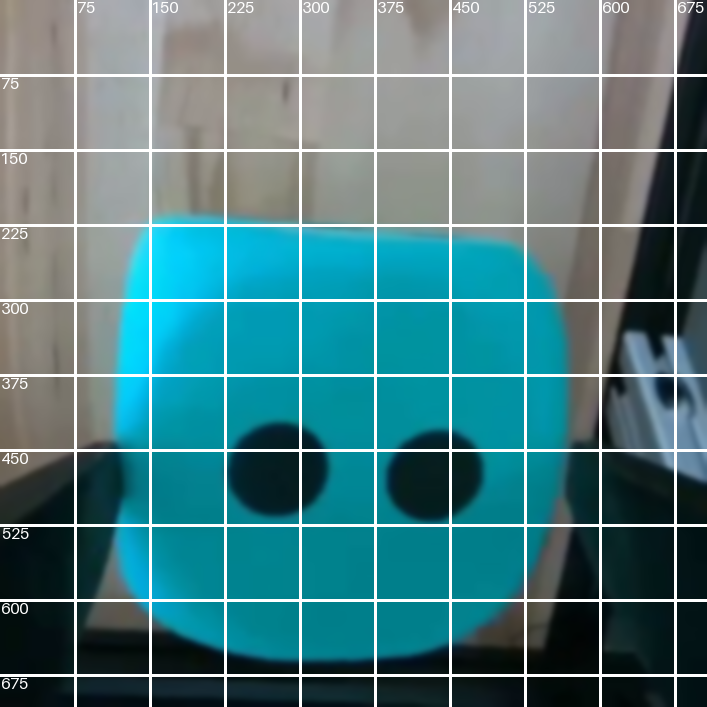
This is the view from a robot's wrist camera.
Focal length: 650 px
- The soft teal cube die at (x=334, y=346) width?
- Approximately 73 millimeters.
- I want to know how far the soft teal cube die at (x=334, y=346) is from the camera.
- It's 101 millimeters away.
